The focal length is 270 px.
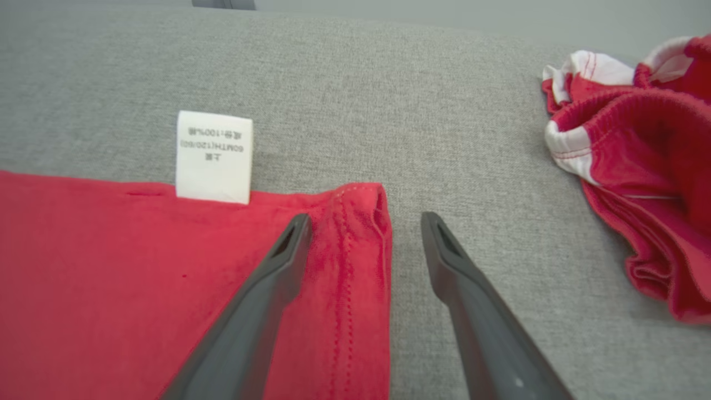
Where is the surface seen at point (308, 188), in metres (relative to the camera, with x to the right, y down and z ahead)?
(-0.020, -0.004, 0.119)

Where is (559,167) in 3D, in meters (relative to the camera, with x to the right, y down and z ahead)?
(0.104, -0.016, 0.136)

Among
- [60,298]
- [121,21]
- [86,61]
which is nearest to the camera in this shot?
[60,298]

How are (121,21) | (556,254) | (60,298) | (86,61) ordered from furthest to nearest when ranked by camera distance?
(121,21) → (86,61) → (556,254) → (60,298)

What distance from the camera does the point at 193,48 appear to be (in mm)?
167

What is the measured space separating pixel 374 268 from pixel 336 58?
135 mm

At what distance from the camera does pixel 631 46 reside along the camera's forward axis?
0.47 m

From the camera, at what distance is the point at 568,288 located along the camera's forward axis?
10.6 centimetres

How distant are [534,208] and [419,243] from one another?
5.9 centimetres

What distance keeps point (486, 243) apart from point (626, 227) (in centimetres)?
6.1

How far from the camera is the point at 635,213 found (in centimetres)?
10.9

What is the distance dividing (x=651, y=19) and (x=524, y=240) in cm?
63.1

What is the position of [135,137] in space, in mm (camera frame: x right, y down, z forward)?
(-103, -29, 126)

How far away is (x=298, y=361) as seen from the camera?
85 millimetres

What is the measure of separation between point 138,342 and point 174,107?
0.11m

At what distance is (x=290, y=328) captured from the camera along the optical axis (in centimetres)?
9.1

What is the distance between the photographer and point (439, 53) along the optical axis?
0.18 meters

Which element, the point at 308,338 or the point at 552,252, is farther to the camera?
the point at 552,252

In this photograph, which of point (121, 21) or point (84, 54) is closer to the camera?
point (84, 54)

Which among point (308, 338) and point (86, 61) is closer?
point (308, 338)

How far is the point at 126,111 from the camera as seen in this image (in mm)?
134

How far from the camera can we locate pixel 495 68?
17.9cm
